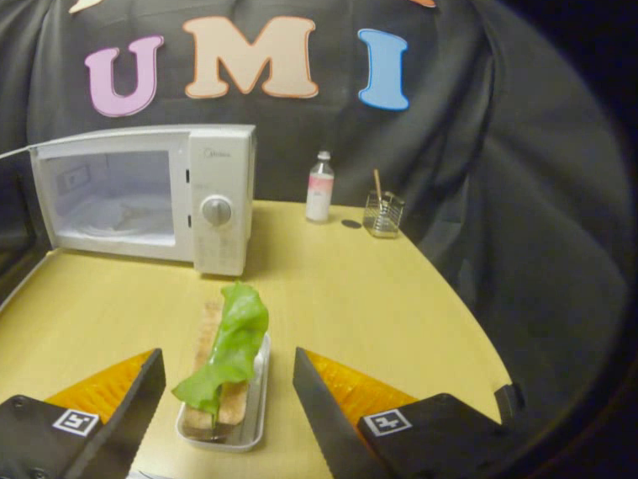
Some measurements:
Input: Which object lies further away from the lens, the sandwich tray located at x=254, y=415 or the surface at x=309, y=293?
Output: The surface at x=309, y=293
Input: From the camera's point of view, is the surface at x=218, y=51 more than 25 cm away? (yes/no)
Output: Yes
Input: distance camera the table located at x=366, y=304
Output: About 42.1 cm
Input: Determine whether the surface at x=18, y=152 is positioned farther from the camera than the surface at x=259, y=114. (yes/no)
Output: No
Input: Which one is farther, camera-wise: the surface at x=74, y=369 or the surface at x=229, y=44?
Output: The surface at x=229, y=44
